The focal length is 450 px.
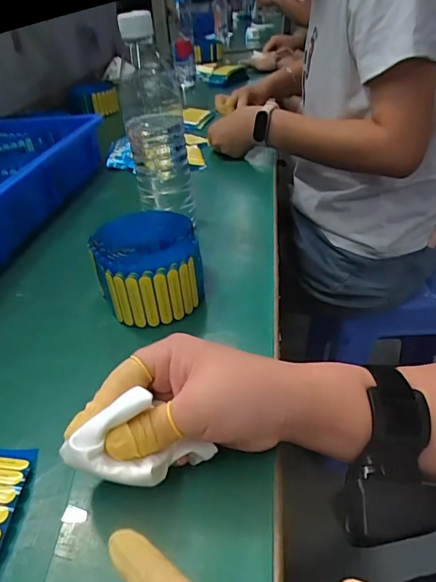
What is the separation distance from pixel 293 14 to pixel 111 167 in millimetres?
1626

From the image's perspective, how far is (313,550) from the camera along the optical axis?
55.8 centimetres

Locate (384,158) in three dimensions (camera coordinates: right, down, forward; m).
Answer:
(0.246, -0.197, 0.673)

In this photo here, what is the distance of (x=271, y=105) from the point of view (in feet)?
2.172

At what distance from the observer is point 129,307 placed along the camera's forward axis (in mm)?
383

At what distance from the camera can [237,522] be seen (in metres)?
0.247

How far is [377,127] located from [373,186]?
0.370 ft

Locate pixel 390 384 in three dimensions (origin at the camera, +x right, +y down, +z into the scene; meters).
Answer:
(0.105, 0.057, 0.274)

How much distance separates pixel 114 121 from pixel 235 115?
0.439 metres

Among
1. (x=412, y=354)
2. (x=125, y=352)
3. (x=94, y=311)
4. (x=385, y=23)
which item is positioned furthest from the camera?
(x=412, y=354)

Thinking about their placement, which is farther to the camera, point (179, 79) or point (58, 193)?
point (179, 79)

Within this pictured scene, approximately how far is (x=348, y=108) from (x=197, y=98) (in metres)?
0.630

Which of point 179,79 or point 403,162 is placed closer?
point 403,162

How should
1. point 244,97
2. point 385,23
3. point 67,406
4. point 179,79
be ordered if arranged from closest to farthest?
point 67,406 → point 385,23 → point 244,97 → point 179,79

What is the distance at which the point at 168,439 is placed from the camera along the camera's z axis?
0.788ft

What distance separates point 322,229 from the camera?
0.759 m

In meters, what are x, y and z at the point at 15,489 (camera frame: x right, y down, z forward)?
(-0.119, 0.116, 0.263)

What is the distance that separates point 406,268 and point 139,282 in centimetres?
52.6

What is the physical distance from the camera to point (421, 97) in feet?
2.006

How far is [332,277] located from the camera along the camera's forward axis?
755 mm

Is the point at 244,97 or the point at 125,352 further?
the point at 244,97

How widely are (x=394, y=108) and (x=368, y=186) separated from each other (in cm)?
13.8

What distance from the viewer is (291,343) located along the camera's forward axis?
4.165 ft
